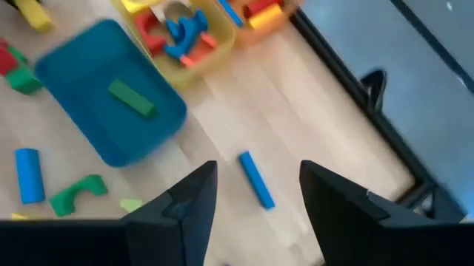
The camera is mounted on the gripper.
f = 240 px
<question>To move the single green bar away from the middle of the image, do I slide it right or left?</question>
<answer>left</answer>
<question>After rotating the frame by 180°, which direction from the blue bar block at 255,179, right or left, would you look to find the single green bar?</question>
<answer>right</answer>
